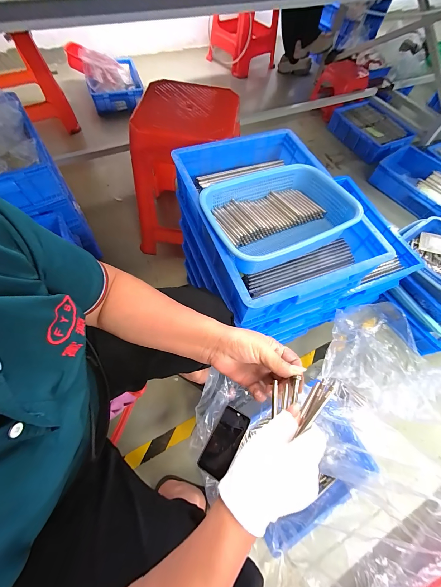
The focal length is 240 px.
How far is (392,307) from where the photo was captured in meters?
0.915

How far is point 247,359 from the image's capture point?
0.306 metres

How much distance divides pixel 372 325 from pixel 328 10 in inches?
90.16

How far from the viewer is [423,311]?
0.820 m

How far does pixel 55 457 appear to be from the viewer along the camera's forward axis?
231mm

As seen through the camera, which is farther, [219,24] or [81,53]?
[219,24]

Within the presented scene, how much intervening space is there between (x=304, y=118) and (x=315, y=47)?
619 millimetres

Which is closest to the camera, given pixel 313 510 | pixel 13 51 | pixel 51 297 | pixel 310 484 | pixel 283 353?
pixel 51 297

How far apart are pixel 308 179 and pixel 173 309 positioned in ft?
1.405

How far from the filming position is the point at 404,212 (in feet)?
4.183

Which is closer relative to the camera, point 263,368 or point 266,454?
point 266,454

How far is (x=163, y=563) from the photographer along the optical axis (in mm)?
240

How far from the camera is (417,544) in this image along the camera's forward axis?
1.521 ft

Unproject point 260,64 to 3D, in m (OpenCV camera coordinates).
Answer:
(0.302, -1.743, 1.850)

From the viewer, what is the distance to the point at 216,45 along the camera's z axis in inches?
63.58

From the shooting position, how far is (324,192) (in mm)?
527

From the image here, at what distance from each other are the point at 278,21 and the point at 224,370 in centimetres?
231.9

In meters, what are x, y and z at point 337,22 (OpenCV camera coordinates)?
(0.769, -1.785, 1.612)

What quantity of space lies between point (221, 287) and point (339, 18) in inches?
85.78

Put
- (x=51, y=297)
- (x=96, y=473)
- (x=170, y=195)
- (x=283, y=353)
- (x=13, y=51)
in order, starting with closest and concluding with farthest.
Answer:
(x=51, y=297) → (x=283, y=353) → (x=96, y=473) → (x=170, y=195) → (x=13, y=51)

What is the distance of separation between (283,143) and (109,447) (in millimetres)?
763

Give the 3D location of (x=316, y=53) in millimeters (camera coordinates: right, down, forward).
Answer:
(662, -1664, 1690)

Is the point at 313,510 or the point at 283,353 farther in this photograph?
the point at 313,510
